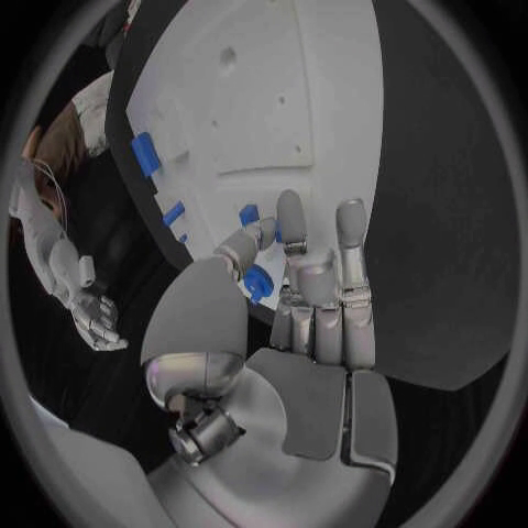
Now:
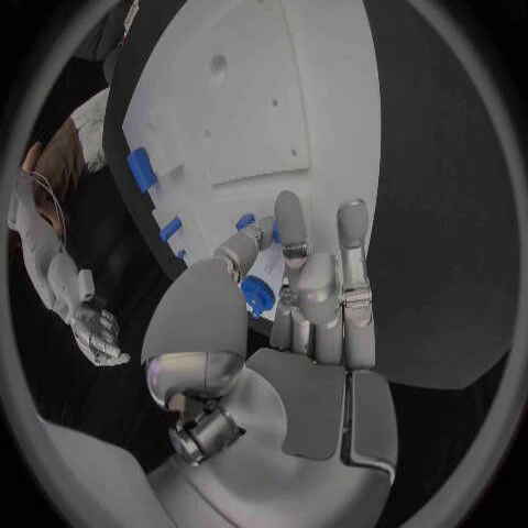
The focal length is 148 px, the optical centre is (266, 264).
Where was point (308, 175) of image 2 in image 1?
[311, 172]
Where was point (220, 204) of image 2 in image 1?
[224, 192]
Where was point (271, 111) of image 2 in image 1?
[277, 107]
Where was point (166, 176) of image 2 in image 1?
[171, 162]
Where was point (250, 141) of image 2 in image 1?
[256, 135]
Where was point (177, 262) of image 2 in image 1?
[178, 247]
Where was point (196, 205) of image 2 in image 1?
[200, 192]
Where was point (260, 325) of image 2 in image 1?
[260, 313]
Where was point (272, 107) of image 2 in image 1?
[279, 103]
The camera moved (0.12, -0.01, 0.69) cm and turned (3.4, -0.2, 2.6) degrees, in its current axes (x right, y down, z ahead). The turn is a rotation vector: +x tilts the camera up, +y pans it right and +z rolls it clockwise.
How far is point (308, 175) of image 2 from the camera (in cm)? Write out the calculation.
In image 1: (311, 172)
Lens distortion: too large to triangulate
Estimated depth: about 10.4 cm
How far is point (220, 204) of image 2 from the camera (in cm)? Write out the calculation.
In image 1: (224, 192)
Lens distortion: too large to triangulate
Estimated depth: about 16.0 cm
